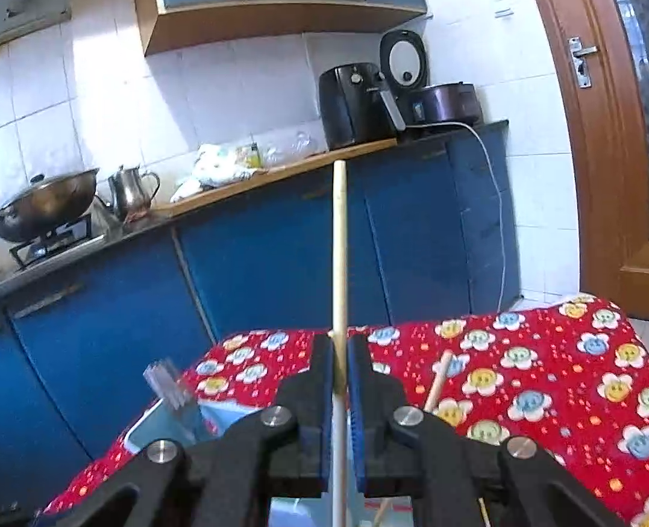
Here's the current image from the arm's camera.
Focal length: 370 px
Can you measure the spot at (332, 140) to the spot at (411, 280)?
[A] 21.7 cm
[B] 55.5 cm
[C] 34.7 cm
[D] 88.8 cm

B

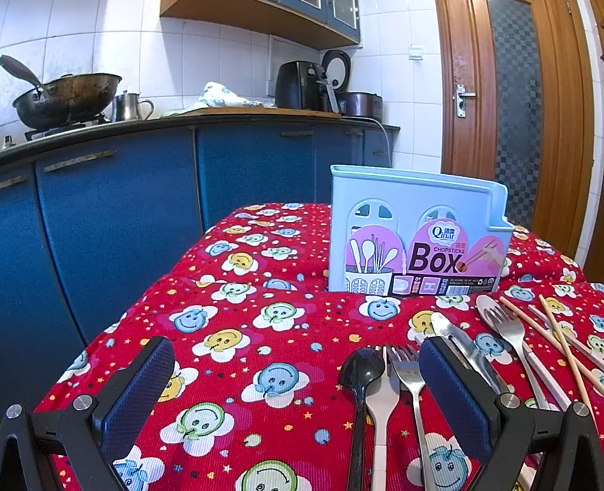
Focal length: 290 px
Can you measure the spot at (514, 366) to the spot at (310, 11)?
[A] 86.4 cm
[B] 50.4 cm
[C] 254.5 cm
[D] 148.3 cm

D

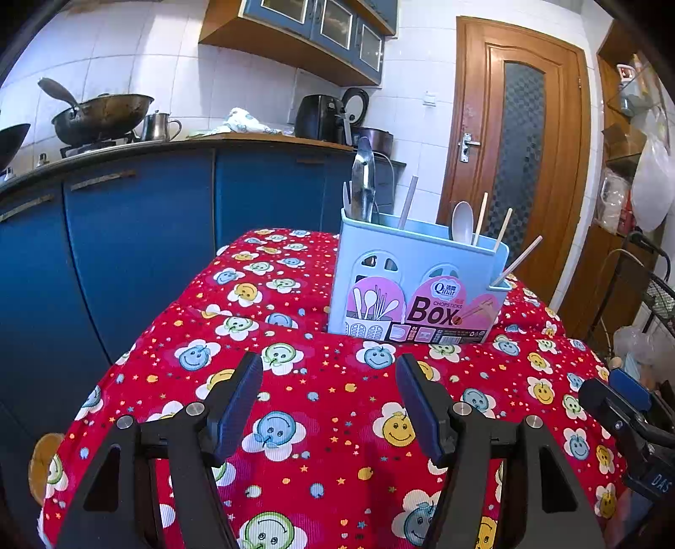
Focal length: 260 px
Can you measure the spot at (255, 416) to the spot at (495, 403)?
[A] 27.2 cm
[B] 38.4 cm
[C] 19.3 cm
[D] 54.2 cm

C

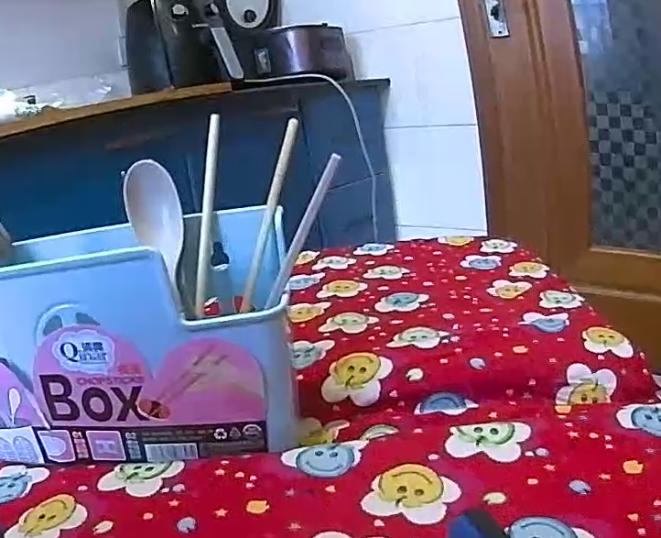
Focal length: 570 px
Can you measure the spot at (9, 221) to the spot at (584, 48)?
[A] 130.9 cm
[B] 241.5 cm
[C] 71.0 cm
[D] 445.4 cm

A

